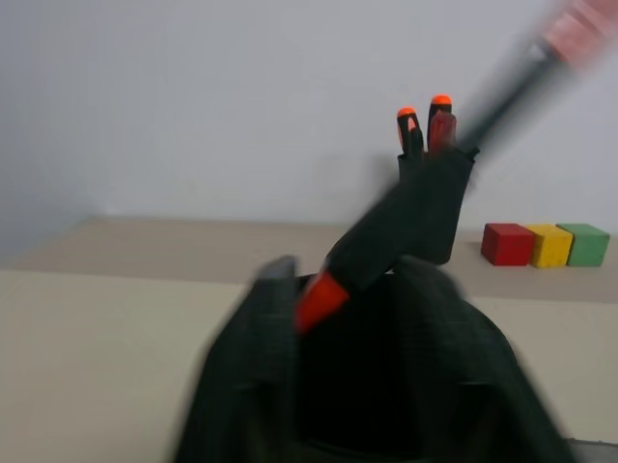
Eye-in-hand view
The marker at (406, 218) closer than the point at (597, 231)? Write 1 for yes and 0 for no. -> 1
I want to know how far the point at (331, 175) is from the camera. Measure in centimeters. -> roughly 52.2 cm
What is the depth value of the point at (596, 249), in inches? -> roughly 16.9 in
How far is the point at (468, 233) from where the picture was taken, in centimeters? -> roughly 51.7 cm
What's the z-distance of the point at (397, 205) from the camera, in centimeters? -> roughly 9.9 cm
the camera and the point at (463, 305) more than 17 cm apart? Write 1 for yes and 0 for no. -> 0
